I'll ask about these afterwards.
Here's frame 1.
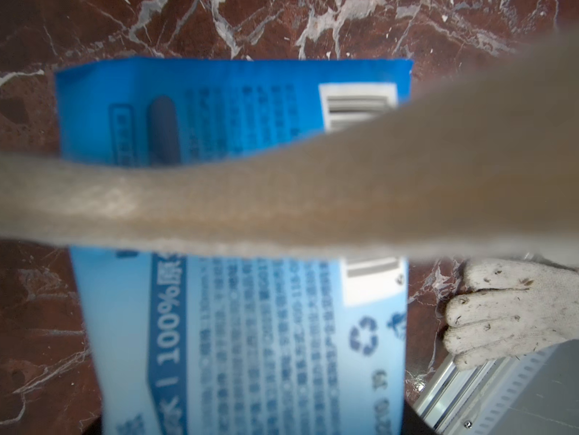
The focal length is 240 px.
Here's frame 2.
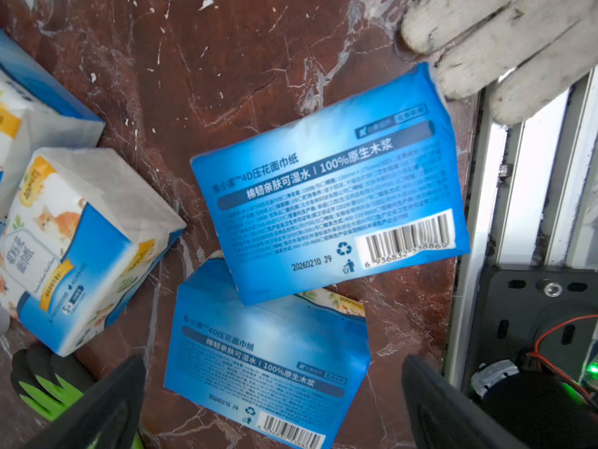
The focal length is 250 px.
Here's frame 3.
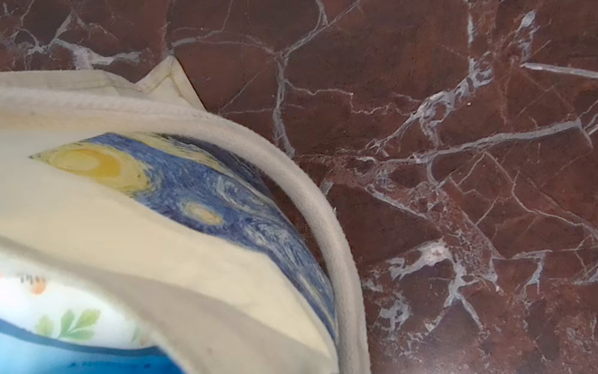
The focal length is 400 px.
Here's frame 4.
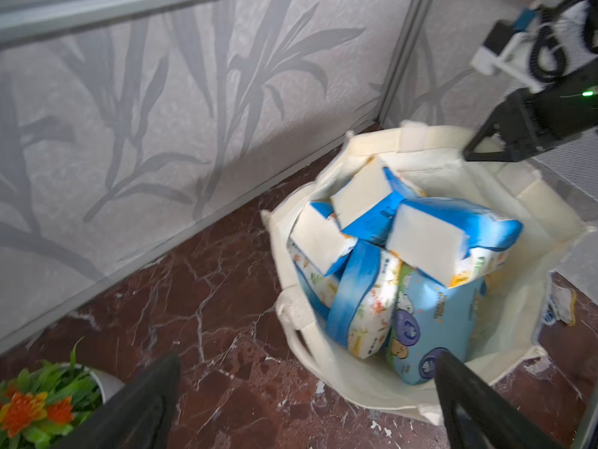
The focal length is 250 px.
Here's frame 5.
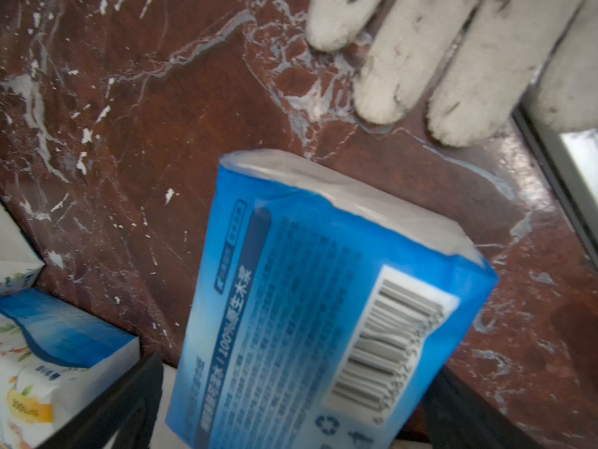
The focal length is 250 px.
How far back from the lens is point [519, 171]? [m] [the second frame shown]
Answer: 0.183m
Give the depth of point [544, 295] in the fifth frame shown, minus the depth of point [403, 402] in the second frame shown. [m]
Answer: -0.124m
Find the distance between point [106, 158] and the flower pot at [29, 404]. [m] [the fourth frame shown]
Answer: 0.273m
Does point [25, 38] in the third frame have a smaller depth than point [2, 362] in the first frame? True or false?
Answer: false
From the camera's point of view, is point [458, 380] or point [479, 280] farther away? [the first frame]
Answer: point [458, 380]
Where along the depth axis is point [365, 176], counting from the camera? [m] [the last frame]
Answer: 0.131m
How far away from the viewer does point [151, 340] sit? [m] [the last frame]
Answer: 0.213m
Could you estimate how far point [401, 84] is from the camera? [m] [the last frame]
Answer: 0.110m
